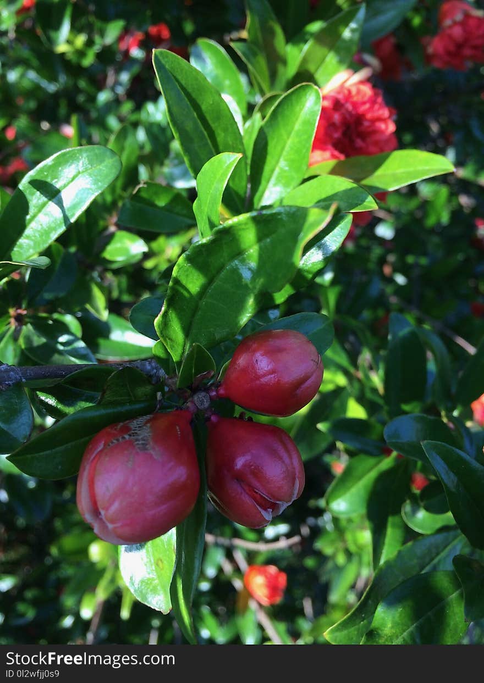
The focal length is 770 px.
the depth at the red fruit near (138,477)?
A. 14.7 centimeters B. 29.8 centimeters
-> A
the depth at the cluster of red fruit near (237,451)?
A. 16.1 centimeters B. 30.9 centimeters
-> A
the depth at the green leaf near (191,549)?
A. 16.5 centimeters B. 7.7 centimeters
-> A
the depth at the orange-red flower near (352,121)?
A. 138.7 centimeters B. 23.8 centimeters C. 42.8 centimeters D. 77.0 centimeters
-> B
